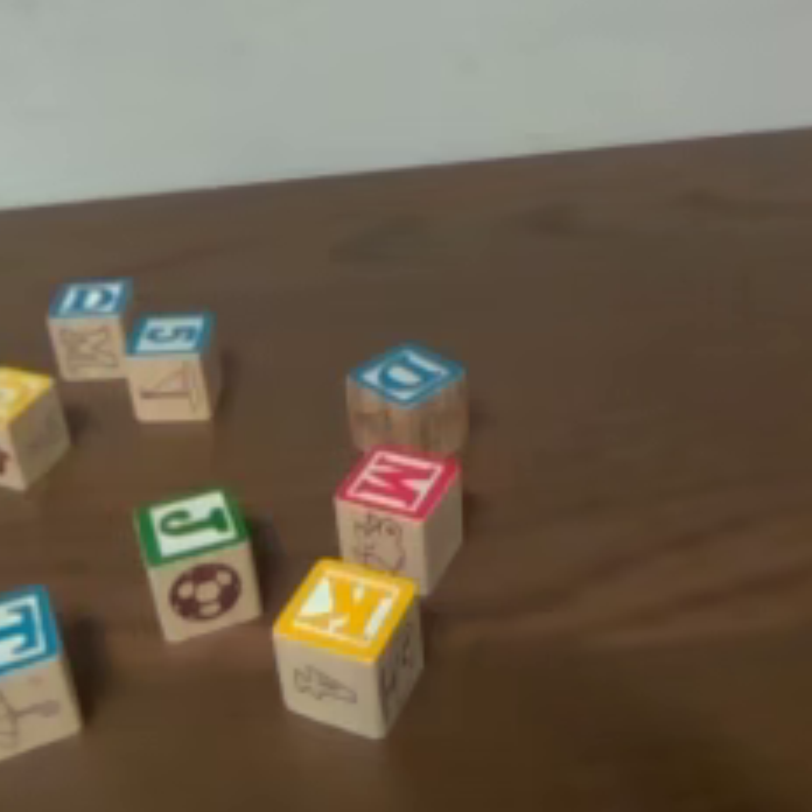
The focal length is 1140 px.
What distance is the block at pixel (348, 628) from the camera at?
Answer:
29.3 cm
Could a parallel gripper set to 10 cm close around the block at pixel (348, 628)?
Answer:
Yep
